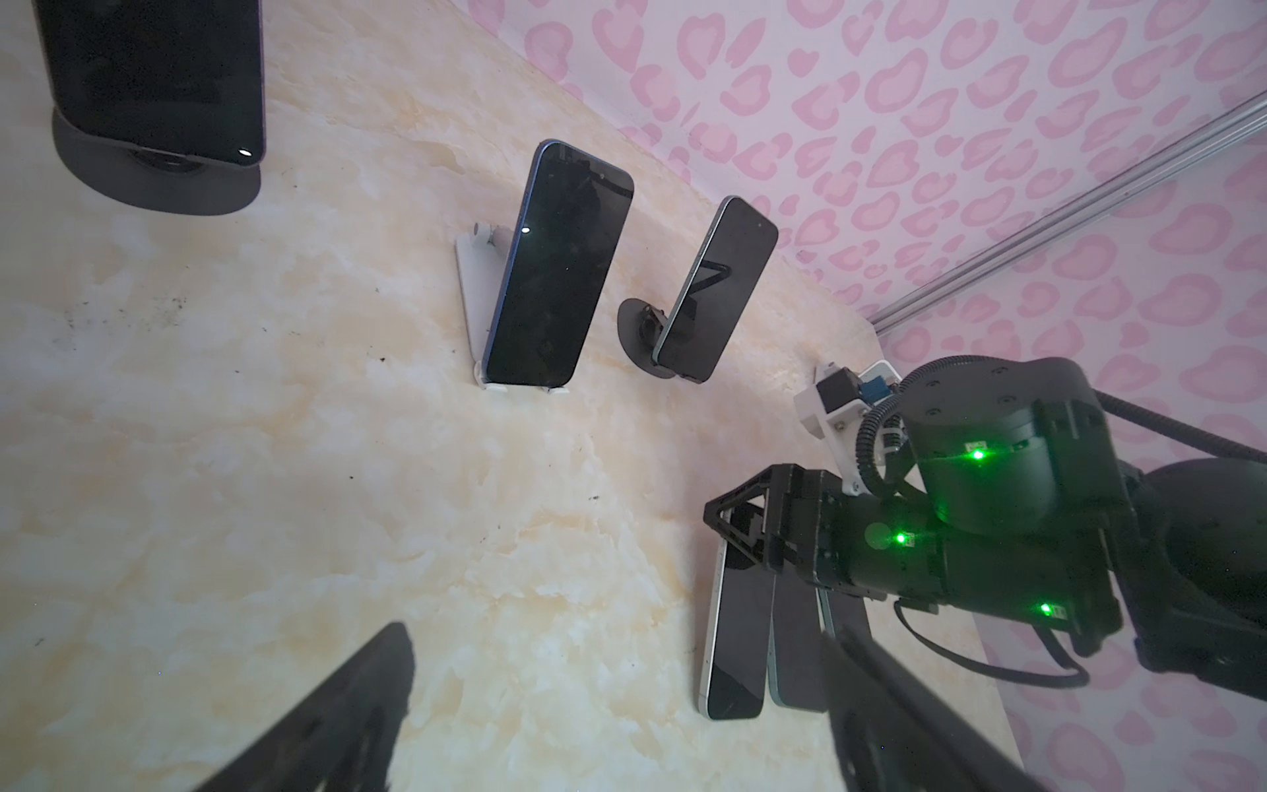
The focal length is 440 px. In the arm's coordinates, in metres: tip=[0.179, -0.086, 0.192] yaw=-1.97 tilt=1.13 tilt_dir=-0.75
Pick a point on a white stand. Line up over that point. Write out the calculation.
White stand: at (469, 288)
Spot straight below the gripper: (386, 675)
Offset right in the image: about -0.002 m
Offset up in the image: about 0.235 m
Image right, in the arm's axes = (cos(yaw), sin(yaw)) = (cos(-1.97), sin(-1.97)) = (-0.389, -0.921)
Image up, in the arm's axes = (-sin(yaw), cos(yaw)) = (0.921, -0.389)
Move = offset right * image right + offset up * image up = -0.002 * (-0.389, -0.921) + 0.235 * (0.921, -0.389) = (0.217, -0.090) m
Target = tip + move = (0.179, -0.086) + (0.217, -0.090) = (0.396, -0.176) m
Length of the move = sqrt(0.217^2 + (-0.090)^2) = 0.235 m
Lined up before the move (within 0.02 m)? 0.235 >= 0.02, so no
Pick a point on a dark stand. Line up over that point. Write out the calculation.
Dark stand: at (637, 329)
Spot straight below the gripper: (386, 675)
Offset right in the image: about 0.164 m
Offset up in the image: about 0.281 m
Image right, in the arm's axes = (cos(yaw), sin(yaw)) = (cos(-1.97), sin(-1.97)) = (-0.389, -0.921)
Image up, in the arm's axes = (-sin(yaw), cos(yaw)) = (0.921, -0.389)
Move = offset right * image right + offset up * image up = 0.164 * (-0.389, -0.921) + 0.281 * (0.921, -0.389) = (0.195, -0.260) m
Target = tip + move = (0.179, -0.086) + (0.195, -0.260) = (0.374, -0.346) m
Length of the move = sqrt(0.195^2 + (-0.260)^2) = 0.325 m
Lined up before the move (within 0.02 m)? 0.325 >= 0.02, so no
